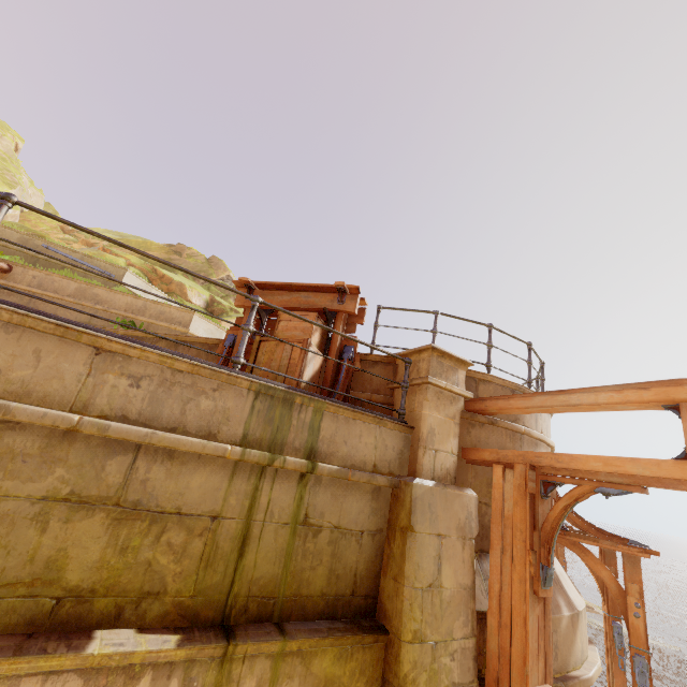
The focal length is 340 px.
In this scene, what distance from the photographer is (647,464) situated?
3229 millimetres

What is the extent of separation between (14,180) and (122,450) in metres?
25.9

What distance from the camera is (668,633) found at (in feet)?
92.6

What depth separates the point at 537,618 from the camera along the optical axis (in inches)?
143

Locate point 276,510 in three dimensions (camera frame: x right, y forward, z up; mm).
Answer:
(-657, 3363, -1634)

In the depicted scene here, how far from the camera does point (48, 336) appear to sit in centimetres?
271

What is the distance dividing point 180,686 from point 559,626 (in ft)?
14.8

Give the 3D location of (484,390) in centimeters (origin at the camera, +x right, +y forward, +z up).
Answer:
(222, 540, -73)

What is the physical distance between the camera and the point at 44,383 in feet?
8.66

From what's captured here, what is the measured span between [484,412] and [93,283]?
372 inches

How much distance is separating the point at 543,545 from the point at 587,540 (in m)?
2.32

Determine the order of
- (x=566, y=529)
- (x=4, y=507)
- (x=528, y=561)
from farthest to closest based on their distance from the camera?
1. (x=566, y=529)
2. (x=528, y=561)
3. (x=4, y=507)

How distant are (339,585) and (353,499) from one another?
824 millimetres

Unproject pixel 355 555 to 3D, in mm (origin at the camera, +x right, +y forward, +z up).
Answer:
(133, 3707, -2288)

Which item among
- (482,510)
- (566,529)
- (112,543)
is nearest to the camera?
(112,543)

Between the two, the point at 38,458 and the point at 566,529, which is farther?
the point at 566,529

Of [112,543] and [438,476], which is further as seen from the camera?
[438,476]

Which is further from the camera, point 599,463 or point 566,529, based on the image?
point 566,529

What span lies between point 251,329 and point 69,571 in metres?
2.38

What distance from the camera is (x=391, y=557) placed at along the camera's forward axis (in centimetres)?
378

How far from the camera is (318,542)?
11.5 feet

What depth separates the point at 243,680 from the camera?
2.77m

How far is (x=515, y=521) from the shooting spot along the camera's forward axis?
4.02 metres
